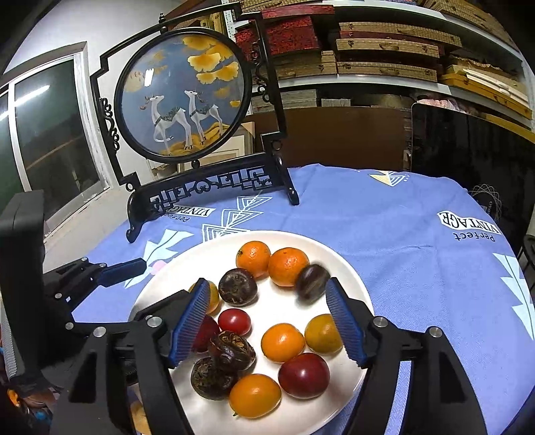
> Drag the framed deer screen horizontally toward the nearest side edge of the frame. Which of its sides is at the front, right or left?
left
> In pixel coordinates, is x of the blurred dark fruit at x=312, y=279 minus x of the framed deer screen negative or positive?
positive
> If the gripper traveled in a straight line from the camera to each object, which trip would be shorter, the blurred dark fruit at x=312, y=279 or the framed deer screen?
the blurred dark fruit
